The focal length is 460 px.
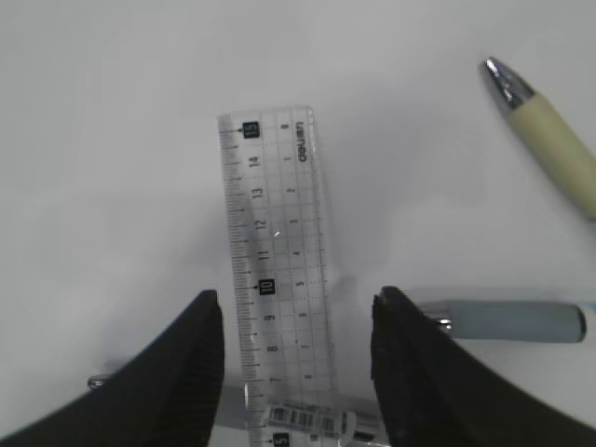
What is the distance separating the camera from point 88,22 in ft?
0.474

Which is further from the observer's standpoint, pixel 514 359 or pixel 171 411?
pixel 514 359

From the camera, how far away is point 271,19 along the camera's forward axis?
141 mm

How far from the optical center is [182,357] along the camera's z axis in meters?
0.084

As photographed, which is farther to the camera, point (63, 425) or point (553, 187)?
point (553, 187)

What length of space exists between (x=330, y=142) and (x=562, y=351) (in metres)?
0.102

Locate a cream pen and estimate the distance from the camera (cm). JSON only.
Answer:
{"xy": [549, 140], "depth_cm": 13.1}

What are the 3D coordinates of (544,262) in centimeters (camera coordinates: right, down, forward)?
(7.8, 1.8, 14.6)

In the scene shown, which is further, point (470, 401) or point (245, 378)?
point (245, 378)

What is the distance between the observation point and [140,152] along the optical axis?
14.9 centimetres

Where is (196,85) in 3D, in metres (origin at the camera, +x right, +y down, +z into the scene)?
(-0.033, -0.038, 0.145)

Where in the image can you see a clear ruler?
(280, 270)

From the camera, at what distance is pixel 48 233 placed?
155mm

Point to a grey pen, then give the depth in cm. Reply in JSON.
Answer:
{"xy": [507, 319], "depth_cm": 14.0}

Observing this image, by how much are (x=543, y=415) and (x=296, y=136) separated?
0.332 ft

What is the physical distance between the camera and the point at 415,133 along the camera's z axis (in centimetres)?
14.3

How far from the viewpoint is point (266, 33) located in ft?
0.465

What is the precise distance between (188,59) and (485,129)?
0.095m

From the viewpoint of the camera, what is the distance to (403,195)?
0.146 metres

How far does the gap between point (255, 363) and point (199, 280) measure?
1.29 inches
